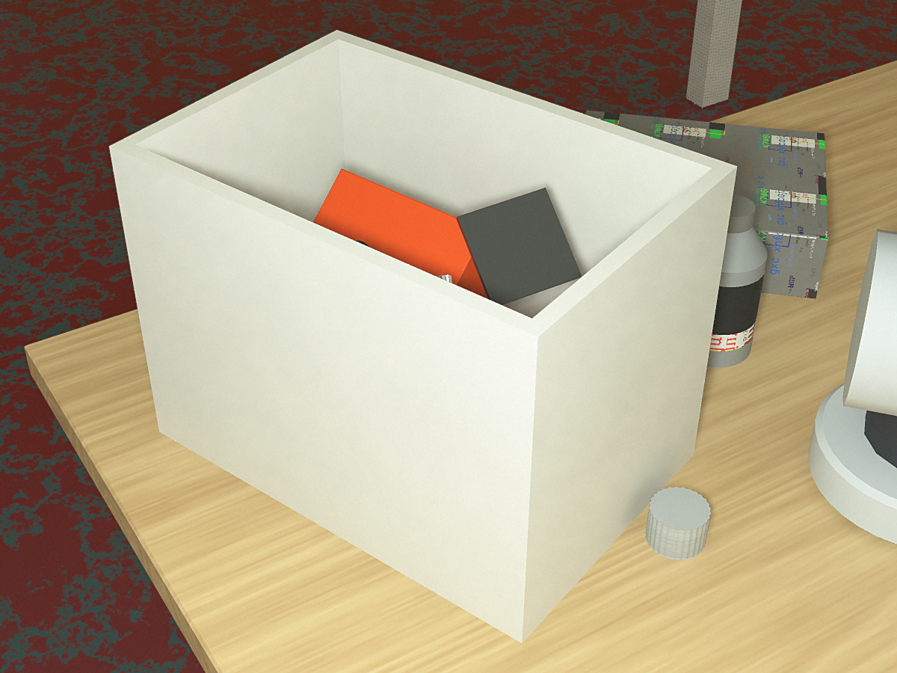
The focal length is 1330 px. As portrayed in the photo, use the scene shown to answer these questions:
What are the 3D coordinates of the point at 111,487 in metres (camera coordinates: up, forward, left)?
(-0.098, 0.860, 0.219)

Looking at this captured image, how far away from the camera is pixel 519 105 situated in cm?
81.5

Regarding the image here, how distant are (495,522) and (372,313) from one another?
132mm

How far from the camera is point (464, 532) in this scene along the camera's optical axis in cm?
74.0

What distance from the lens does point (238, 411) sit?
825 millimetres

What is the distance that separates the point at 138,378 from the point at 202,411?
0.117m

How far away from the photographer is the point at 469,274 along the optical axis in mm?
773

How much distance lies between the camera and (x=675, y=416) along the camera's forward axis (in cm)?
82.6

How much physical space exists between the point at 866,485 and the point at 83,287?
1.960 metres

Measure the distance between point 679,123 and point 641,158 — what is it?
14.73 inches

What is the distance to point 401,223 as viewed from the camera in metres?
0.790

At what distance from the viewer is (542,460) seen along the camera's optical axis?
68.3cm

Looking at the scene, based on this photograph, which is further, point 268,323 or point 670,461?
point 670,461

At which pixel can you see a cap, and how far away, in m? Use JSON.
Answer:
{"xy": [677, 523], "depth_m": 0.798}

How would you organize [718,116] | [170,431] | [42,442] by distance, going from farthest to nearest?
[718,116]
[42,442]
[170,431]

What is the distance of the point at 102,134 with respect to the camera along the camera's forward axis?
299.3 cm

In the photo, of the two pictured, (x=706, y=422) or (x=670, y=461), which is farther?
(x=706, y=422)

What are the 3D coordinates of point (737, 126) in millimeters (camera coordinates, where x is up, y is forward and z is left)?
(178, 1128, -245)
